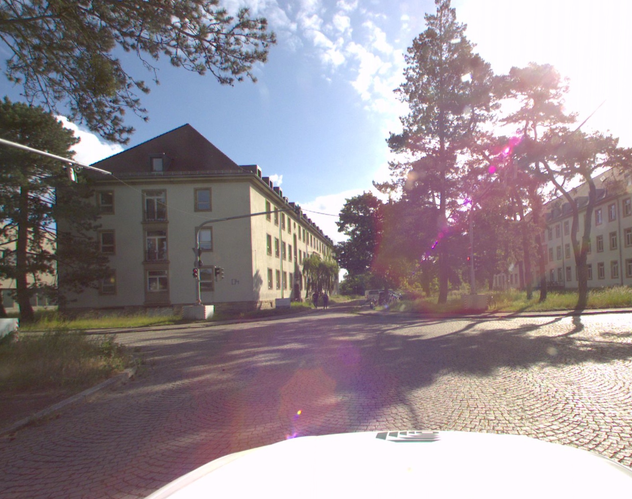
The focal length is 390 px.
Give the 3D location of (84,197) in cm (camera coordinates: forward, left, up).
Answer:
(3534, 1720, 378)

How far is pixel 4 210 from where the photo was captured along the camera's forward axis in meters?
30.8

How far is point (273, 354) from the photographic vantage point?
33.4 feet

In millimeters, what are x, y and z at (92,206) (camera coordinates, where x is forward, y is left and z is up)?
(34197, 16160, 2956)

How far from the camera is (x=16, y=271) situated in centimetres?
2965

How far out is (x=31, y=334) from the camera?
43.0 ft

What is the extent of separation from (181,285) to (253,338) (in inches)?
974

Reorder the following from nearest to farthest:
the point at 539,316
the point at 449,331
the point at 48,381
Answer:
the point at 48,381 → the point at 449,331 → the point at 539,316

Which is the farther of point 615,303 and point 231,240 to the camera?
point 231,240

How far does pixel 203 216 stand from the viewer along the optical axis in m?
37.5

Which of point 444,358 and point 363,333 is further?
point 363,333

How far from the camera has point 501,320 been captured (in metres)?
15.6

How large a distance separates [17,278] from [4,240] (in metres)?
2.76

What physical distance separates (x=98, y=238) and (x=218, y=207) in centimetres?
1069

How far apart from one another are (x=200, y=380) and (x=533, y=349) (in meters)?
7.23

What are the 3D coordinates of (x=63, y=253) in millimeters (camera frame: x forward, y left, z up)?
(32482, 17347, -502)

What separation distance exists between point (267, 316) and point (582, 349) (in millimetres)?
26349

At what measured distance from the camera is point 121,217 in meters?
38.8

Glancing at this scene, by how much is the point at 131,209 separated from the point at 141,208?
0.87m

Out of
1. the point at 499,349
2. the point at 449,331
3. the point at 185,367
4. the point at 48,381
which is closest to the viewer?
the point at 48,381

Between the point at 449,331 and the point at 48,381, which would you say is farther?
the point at 449,331

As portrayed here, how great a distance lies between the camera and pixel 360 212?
146 ft

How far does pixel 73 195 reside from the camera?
37.1 meters
